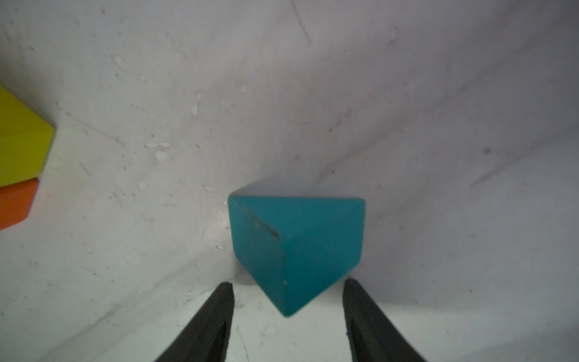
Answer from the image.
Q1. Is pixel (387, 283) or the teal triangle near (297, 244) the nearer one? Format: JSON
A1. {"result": "teal triangle near (297, 244)"}

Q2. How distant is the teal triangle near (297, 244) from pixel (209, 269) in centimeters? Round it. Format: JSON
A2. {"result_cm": 6}

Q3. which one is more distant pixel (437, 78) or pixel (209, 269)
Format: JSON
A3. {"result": "pixel (209, 269)"}

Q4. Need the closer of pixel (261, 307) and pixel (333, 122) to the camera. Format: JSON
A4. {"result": "pixel (333, 122)"}

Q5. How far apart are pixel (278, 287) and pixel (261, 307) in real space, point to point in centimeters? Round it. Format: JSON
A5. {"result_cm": 5}

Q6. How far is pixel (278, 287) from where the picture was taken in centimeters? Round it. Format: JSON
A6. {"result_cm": 7}

